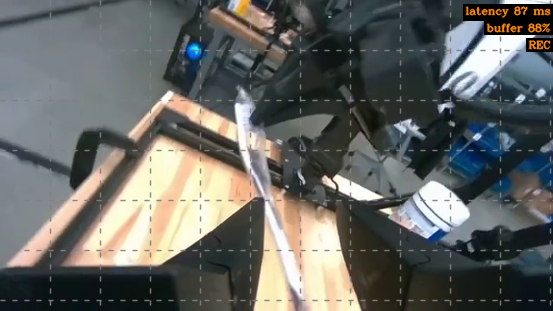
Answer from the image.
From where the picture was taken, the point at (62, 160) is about 1.40 metres away.
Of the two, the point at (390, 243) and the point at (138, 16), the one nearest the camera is the point at (390, 243).
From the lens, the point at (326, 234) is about 0.64 metres away.
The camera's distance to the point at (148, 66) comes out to 2.47 metres.
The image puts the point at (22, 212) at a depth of 1.14 metres.
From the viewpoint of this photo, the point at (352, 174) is 2.96 metres away.
